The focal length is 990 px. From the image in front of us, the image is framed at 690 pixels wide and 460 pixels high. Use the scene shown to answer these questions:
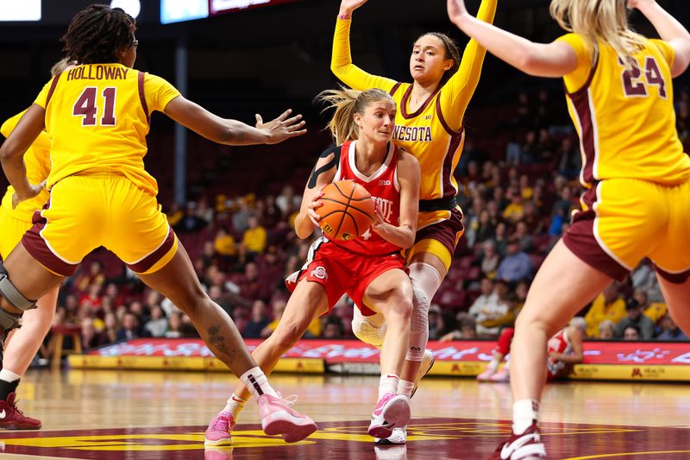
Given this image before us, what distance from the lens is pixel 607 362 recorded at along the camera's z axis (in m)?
12.6

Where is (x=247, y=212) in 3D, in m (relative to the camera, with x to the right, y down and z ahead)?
(-2.10, -0.37, 21.30)

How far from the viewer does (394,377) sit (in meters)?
5.57

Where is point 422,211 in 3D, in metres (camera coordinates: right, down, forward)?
(0.50, -0.12, 6.46)

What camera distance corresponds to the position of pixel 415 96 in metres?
6.67

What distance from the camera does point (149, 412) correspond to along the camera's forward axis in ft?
25.9

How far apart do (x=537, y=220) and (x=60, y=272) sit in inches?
489

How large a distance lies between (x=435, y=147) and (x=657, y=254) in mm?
2483

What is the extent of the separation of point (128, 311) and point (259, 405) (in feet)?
45.3

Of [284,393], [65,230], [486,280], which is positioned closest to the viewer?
[65,230]

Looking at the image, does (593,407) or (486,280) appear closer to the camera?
(593,407)

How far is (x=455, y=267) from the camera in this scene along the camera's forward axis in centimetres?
1688

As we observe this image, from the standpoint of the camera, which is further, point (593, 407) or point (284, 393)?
point (284, 393)

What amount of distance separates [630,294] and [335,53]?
8545mm

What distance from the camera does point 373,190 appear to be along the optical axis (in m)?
6.09

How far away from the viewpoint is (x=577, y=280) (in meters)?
4.09

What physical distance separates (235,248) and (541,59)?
16.4 meters

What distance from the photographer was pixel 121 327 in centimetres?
1822

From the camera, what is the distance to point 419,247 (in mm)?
6332

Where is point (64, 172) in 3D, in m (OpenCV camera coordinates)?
(-1.44, -0.30, 5.09)

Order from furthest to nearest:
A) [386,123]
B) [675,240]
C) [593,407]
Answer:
[593,407]
[386,123]
[675,240]

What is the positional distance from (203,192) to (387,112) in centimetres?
1963

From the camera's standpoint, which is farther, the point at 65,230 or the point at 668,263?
the point at 65,230
